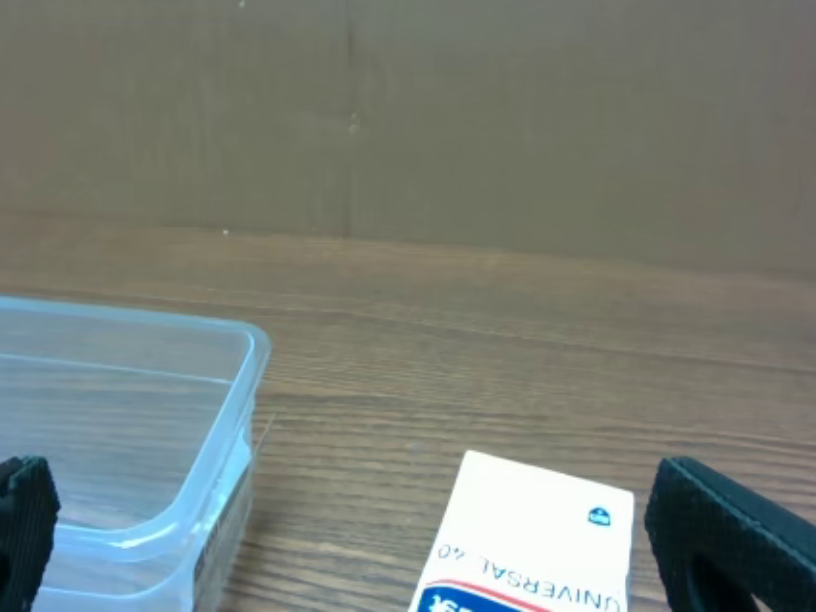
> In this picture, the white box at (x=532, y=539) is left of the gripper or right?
Right, as far as I can tell.
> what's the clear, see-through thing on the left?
It's an open plastic container.
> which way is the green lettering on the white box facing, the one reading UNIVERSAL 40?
The UNIVERSAL 40 lettering is dark, not green, and it's upside down.
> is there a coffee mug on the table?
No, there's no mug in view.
